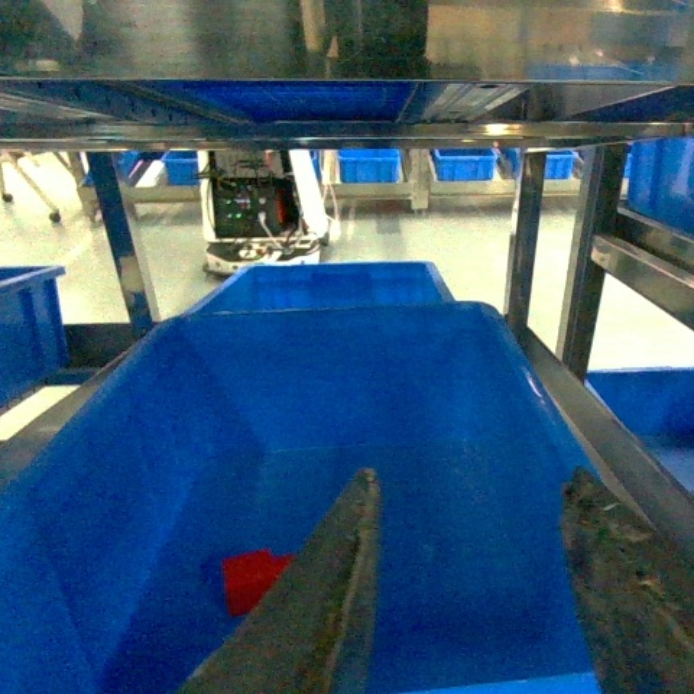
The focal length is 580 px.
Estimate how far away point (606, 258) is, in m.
0.93
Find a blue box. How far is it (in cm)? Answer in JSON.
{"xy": [7, 343], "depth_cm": 88.6}
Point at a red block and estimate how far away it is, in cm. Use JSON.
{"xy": [252, 571], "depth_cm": 44.8}
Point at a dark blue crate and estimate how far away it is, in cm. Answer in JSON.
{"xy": [331, 285], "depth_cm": 106.1}
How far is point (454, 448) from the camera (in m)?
0.65
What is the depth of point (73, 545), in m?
0.36
